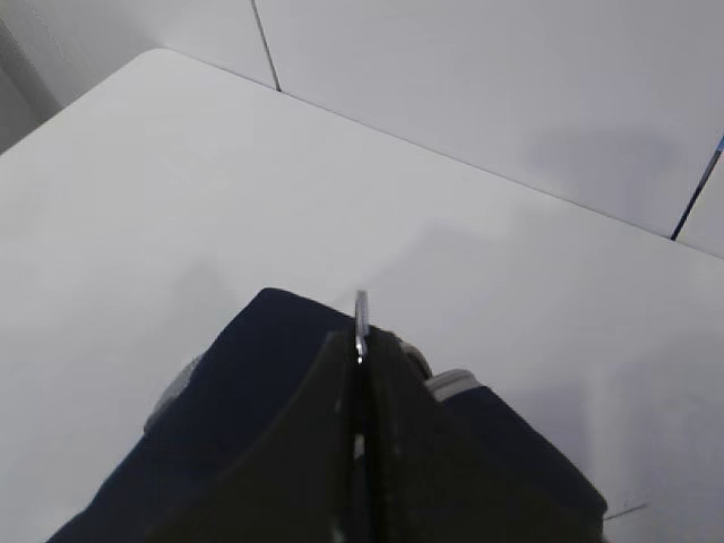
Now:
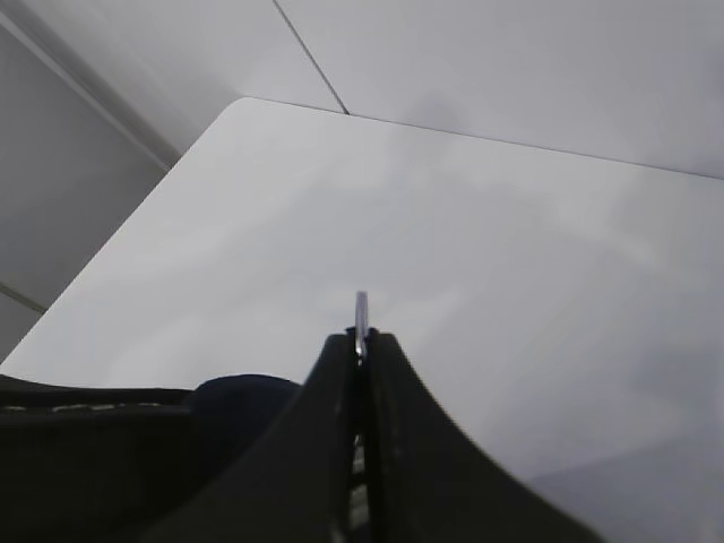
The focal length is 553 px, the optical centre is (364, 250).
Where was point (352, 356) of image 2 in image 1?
on the gripper
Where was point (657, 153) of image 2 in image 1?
[552, 181]
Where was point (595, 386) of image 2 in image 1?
[489, 356]
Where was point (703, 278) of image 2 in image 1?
[574, 283]
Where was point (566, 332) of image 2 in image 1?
[469, 312]
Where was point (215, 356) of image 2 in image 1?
[122, 302]
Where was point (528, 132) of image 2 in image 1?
[452, 145]
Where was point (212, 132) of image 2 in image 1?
[122, 76]
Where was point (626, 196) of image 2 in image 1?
[522, 211]
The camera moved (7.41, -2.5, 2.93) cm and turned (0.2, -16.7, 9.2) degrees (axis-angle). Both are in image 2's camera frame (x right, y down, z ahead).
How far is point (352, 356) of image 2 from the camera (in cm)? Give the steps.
In image 1: it moves with the camera, so can't triangulate
Estimated depth ~ 10.3 cm
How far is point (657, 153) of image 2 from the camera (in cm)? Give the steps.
In image 1: (552, 181)
Lens distortion: small
Corrected for the turn = (552, 181) rotated by (-0.2, 16.7, -9.2) degrees = (740, 124)
Disparity in x = 740 - 657 = 83 px
Pixels from centre = 740 - 364 = 376 px
Depth = (focal length * move right - pixels from centre * move ahead) / disparity = (553 * 7.41 - 376 * 2.93) / 83 = (4097.73 - 1101.68) / 83 = 2996.05 / 83 = 36.1 cm
